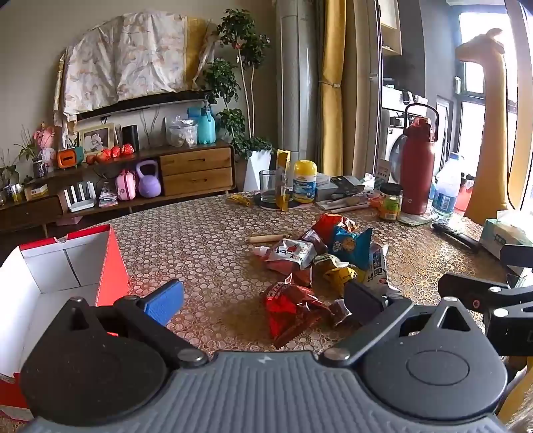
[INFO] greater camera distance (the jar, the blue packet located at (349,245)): The jar
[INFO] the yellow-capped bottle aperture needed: 6.0 centimeters
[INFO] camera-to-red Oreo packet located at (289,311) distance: 28.4 centimeters
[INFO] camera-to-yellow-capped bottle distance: 63.8 centimeters
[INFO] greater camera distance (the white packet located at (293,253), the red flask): The red flask
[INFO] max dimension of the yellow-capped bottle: 11.5 centimeters
